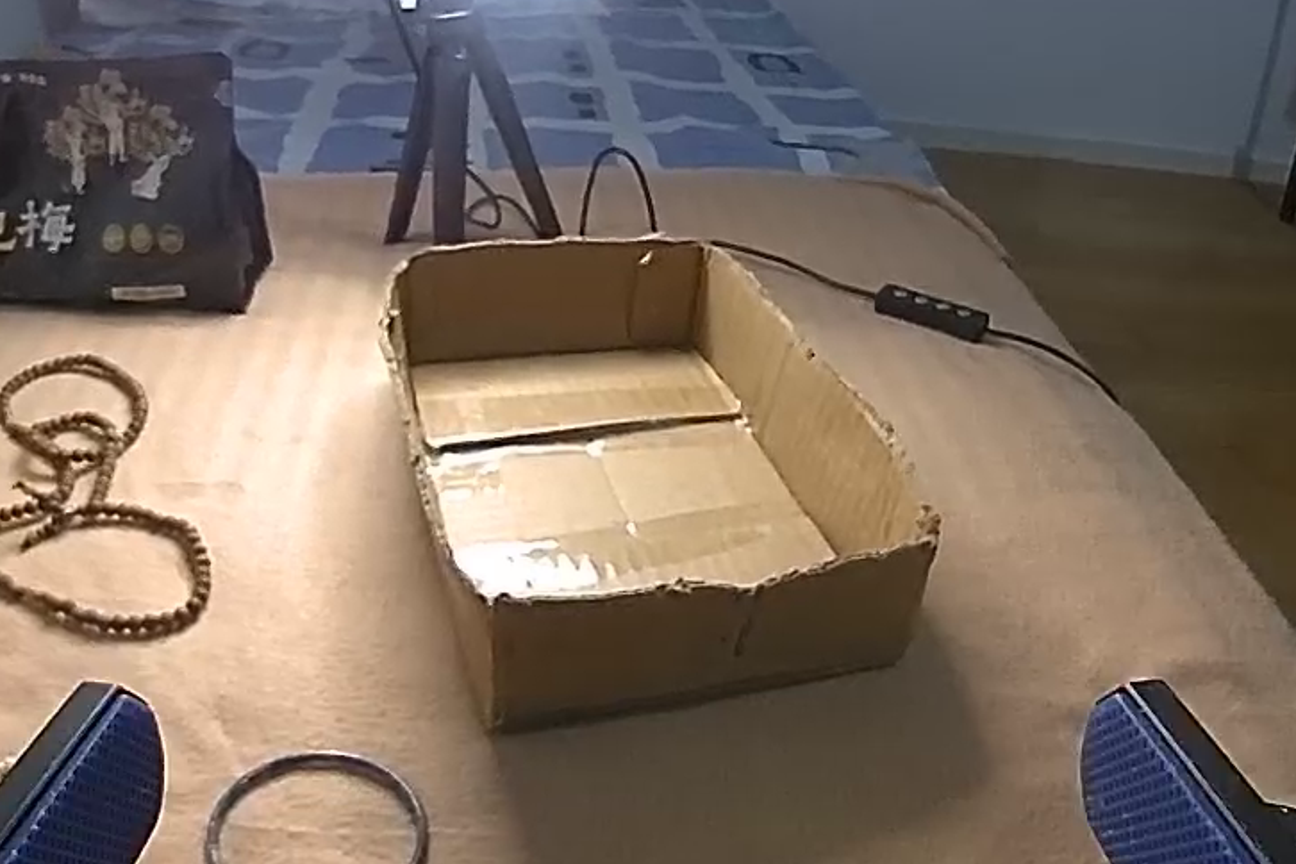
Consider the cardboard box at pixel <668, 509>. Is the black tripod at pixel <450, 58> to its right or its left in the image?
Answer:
left
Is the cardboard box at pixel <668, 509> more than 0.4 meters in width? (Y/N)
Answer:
N
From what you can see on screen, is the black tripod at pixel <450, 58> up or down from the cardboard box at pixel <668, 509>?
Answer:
up
